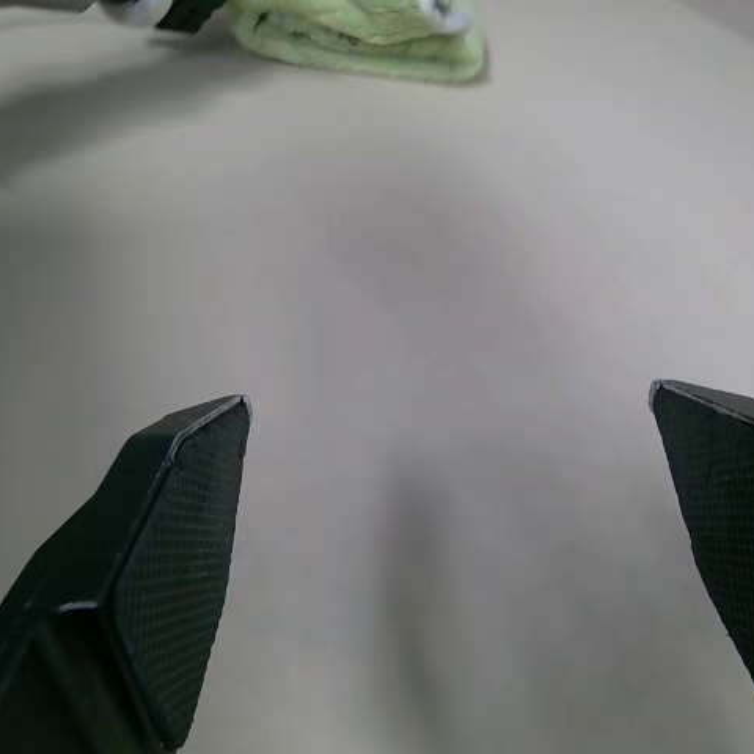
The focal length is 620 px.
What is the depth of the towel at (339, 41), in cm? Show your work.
Real size ≈ 13.3 cm
Endpoints: (239, 41), (483, 41)
Apparent size = 483 - 239 = 244 px
Depth = focal length × real size / apparent size = 620 × 13.3 / 244 = 33.8 cm
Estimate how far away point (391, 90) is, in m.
0.322
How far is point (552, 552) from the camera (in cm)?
15.3
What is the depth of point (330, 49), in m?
0.333
